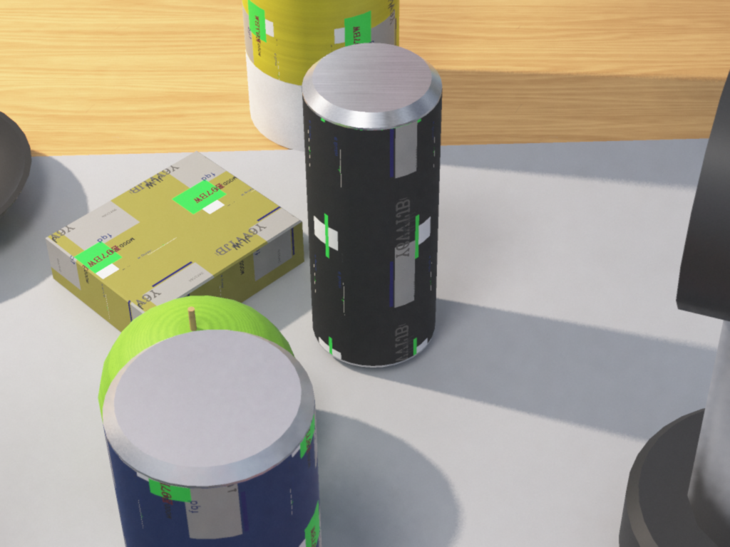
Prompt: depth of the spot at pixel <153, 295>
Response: about 65.6 centimetres

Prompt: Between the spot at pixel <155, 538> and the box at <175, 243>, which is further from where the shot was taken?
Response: the box at <175, 243>

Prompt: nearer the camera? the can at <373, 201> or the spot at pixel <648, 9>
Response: the can at <373, 201>

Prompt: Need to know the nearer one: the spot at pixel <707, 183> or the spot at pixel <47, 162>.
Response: the spot at pixel <707, 183>

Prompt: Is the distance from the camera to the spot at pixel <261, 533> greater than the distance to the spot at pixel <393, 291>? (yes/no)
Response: no

